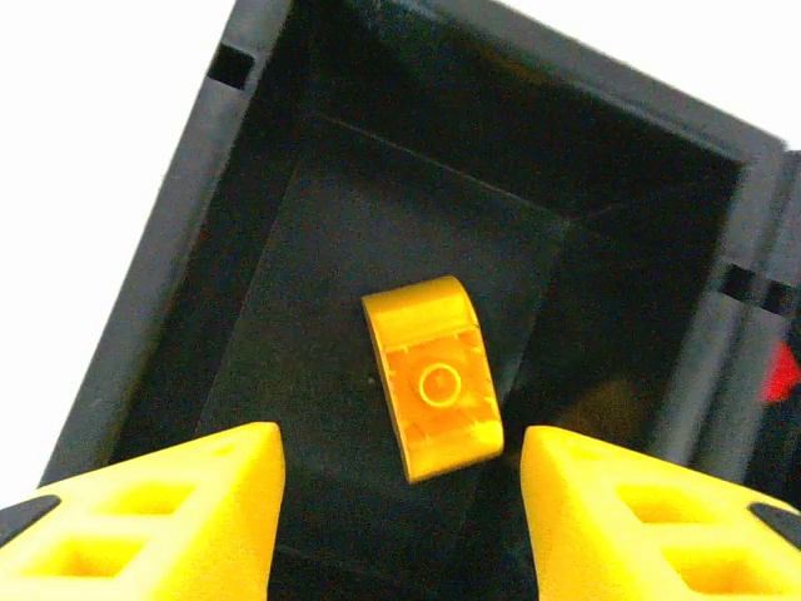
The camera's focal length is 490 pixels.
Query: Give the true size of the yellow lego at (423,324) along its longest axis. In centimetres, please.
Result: about 5.9 cm
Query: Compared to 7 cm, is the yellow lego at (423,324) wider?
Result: no
